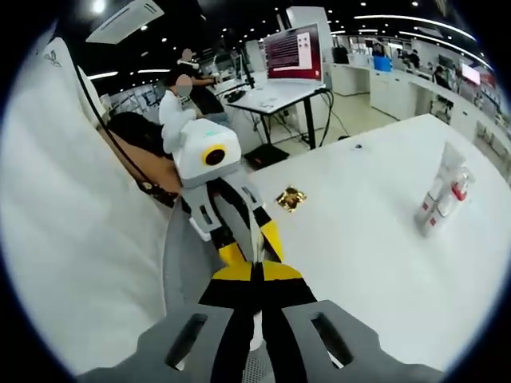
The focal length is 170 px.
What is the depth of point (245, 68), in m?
1.123
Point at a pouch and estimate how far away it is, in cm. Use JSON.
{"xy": [180, 255], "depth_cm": 19.6}
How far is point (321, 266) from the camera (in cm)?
26.9
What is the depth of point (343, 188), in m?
0.381
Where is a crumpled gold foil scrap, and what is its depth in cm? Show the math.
Pixel: (291, 198)
Endpoints: (282, 207), (299, 190)
Size in pixels = sqrt((299 - 282)^2 + (207 - 190)^2) = 24 px
Actual size: about 6.1 cm
Depth = focal length * actual size / size in pixels = 170 * 6.1 / 24 = 43.2 cm
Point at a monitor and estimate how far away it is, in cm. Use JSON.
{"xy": [295, 52], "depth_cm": 46.7}
